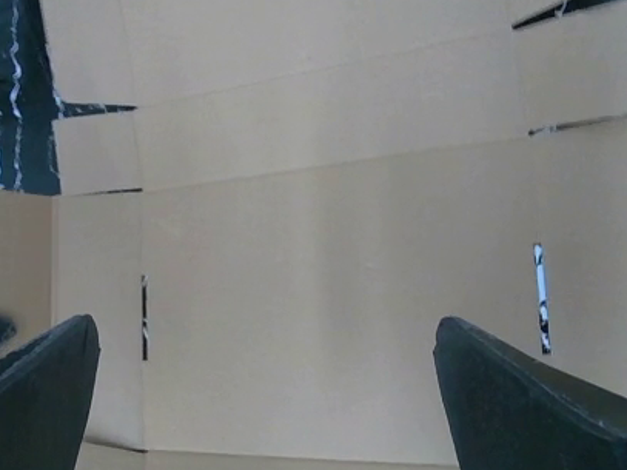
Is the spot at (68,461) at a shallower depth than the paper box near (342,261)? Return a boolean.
True
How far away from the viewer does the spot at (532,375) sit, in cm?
About 10.5cm.
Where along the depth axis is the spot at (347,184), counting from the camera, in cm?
About 37.5cm.
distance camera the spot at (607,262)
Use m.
About 0.322m.
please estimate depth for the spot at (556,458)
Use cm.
I'd say 8.9cm.
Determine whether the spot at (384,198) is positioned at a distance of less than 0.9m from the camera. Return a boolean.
True
